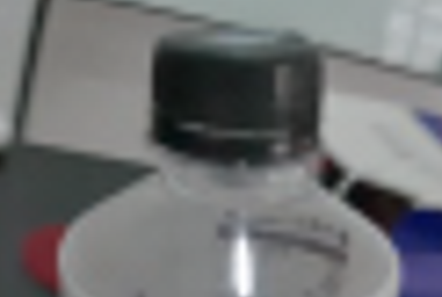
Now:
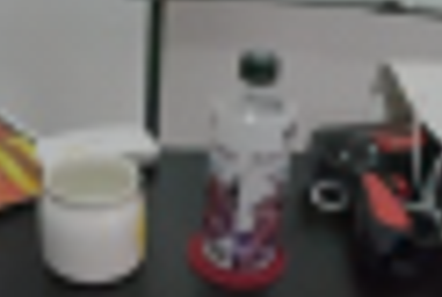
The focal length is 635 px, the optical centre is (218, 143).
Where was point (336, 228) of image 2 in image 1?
hidden
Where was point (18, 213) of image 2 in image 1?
out of view
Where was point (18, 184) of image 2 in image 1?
out of view
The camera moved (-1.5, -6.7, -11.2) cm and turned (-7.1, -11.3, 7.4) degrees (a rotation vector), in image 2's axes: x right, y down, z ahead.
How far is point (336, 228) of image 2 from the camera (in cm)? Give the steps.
Match in image 1: hidden, so can't triangulate
Depth by eye ≈ 62.6 cm
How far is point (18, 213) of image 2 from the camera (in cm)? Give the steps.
Match in image 1: out of view, so can't triangulate
Depth by eye ≈ 60.1 cm
